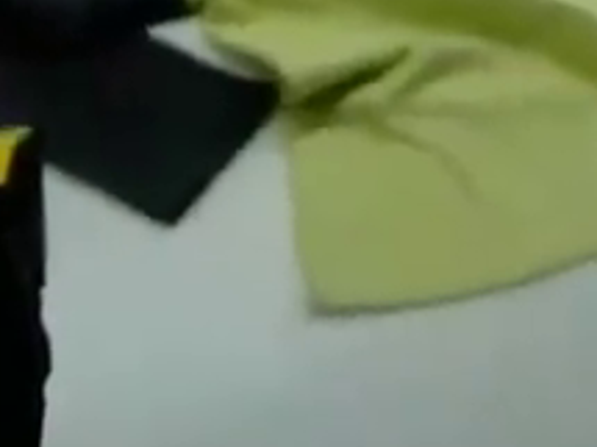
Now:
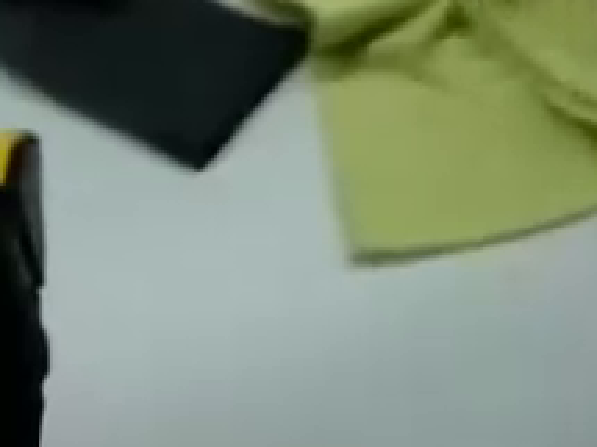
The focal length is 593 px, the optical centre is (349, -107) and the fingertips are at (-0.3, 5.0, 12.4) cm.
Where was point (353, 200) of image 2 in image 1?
[320, 256]
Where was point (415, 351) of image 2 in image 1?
[382, 401]
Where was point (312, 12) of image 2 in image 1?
[283, 67]
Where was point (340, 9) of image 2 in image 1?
[312, 64]
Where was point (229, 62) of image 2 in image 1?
[200, 117]
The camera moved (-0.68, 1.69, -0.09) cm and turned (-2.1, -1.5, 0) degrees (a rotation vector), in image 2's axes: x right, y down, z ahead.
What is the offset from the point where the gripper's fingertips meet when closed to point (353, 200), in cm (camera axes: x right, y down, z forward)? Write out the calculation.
Same point in image 1: (320, 256)
Lens distortion: too large to triangulate
Depth by eye ≈ 20.4 cm
Right of the camera ≈ 0.1 cm
Down from the camera ≈ 11.7 cm
Offset = (right, down, depth) − fingertips = (0.1, 11.7, 20.4) − (-0.3, 5.0, 12.4) = (0.4, 6.7, 8.0) cm
Would closing now pinch that exact spot? no
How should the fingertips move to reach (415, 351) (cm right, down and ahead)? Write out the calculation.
Same point in image 1: (382, 401)
Lens distortion: too large to triangulate
Depth by eye ≈ 15.3 cm
Right of the camera ≈ 2.2 cm
Down from the camera ≈ 15.3 cm
Offset = (right, down, depth) − fingertips = (2.2, 15.3, 15.3) − (-0.3, 5.0, 12.4) = (2.5, 10.3, 2.9) cm
Would closing now pinch that exact spot? no
